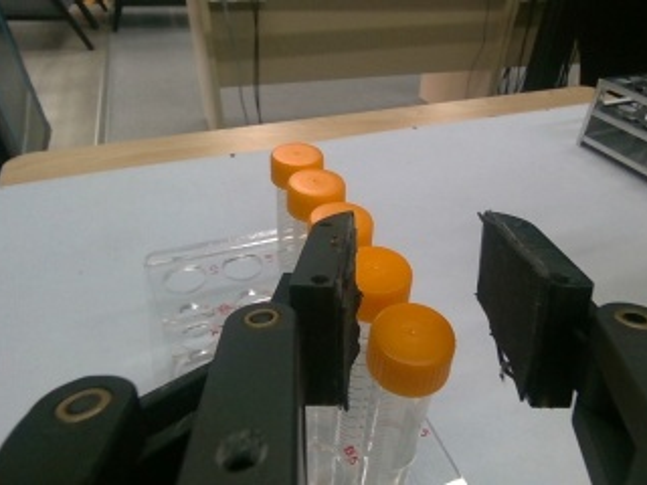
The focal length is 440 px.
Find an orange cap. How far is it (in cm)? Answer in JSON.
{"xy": [411, 340], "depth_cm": 10.2}
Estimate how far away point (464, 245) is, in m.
0.331
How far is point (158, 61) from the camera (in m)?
2.692
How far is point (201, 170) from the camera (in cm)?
38.7
